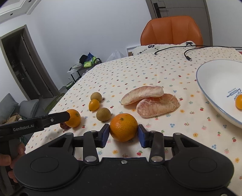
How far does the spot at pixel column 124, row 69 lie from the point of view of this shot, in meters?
about 0.393 m

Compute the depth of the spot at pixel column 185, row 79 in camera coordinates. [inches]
about 9.4 in

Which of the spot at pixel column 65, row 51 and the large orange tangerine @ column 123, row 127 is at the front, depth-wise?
the large orange tangerine @ column 123, row 127

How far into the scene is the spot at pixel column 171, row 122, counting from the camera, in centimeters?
about 16.4 cm

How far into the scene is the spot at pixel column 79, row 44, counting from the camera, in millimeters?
about 1778 mm

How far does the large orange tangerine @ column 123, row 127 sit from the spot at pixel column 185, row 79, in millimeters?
about 198 mm

